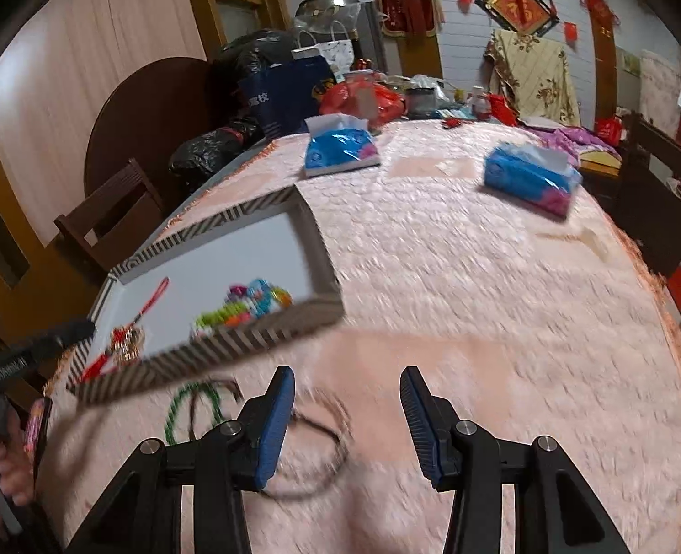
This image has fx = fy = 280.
Point to the worktop.
(x=477, y=298)
